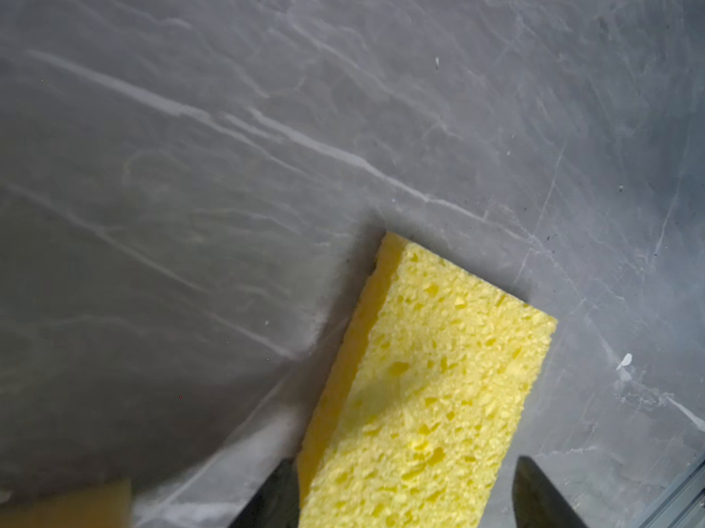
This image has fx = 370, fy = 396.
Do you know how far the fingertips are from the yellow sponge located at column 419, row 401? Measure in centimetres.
Looks like 2.7 cm.
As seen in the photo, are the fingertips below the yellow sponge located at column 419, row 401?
Yes.
